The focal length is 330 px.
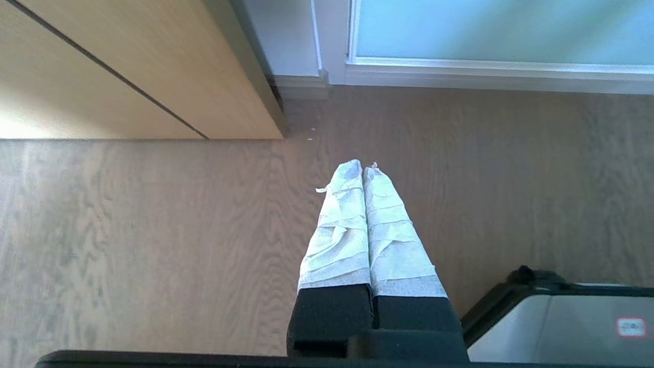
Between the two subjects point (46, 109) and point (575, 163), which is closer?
point (46, 109)

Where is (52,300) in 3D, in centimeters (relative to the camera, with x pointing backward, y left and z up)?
(-64.3, 53.9, -22.0)

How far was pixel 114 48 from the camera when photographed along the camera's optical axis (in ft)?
1.090

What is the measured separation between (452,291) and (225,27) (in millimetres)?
584

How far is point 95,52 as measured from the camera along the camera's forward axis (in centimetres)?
34.0

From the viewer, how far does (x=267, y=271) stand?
642mm

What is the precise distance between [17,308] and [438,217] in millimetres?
843

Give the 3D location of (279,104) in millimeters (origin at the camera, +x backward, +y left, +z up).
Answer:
(-687, 100, 174)

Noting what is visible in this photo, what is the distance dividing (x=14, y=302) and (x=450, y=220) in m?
0.871

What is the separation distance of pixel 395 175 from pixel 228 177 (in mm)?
337

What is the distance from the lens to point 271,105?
0.528 meters

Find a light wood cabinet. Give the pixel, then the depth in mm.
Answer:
[128, 67], 370 mm

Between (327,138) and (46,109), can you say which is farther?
(327,138)

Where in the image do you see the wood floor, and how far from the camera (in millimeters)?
(153, 230), 656 millimeters

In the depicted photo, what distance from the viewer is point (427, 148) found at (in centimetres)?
67.4

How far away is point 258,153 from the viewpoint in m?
0.675

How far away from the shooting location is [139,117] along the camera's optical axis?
21.19 inches

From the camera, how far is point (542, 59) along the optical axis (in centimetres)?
58.8

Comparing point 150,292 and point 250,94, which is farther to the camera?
point 150,292
